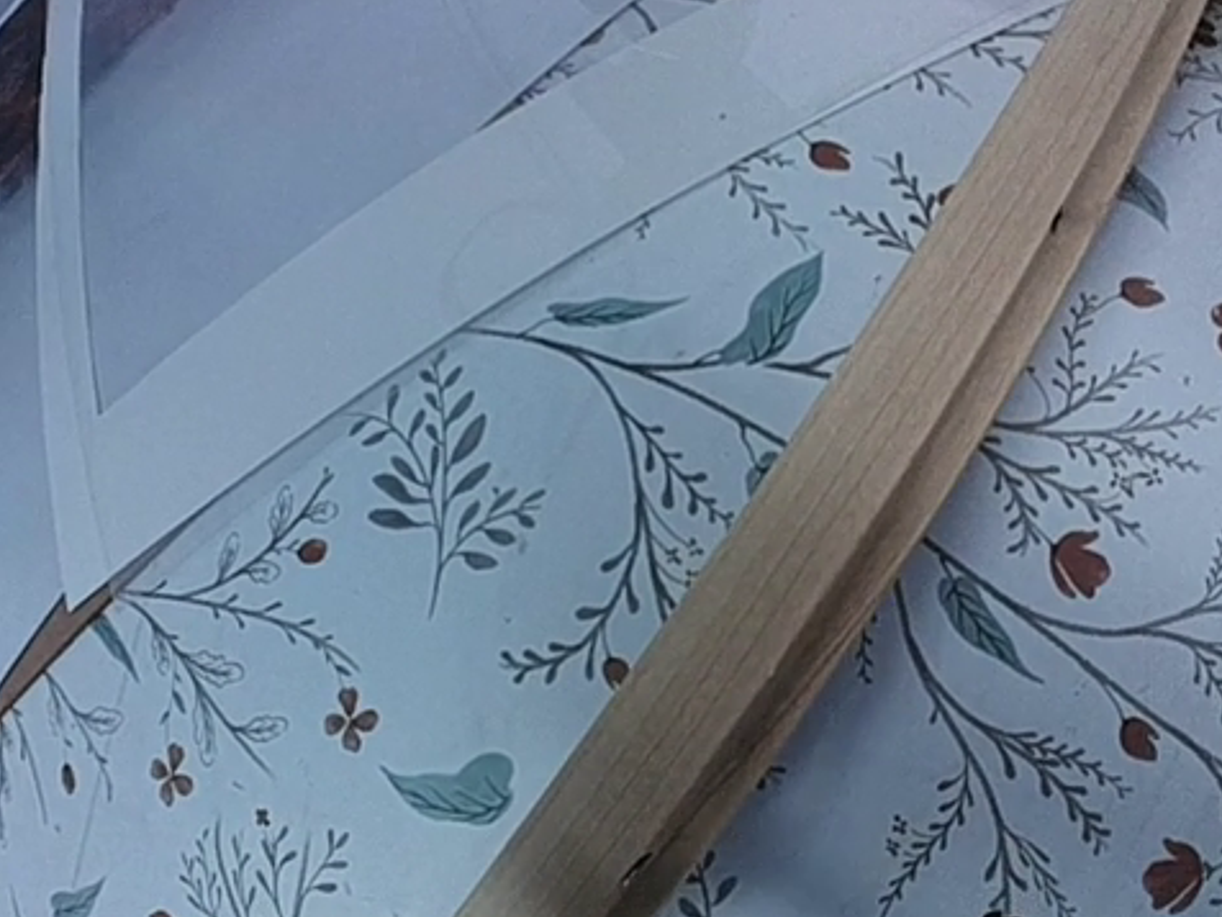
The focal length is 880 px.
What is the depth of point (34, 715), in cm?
20.4
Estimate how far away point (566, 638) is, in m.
0.160
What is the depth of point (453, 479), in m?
0.176
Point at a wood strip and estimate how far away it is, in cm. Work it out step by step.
Position in the image: (725, 684)
Endpoints: (732, 535), (861, 624)
Size in the image = sqrt((861 - 732)^2 + (624 - 535)^2) = 157 px
True size ≈ 2.4 cm
Depth = focal length * true size / size in the image = 880 * 2.4 / 157 = 13.5 cm
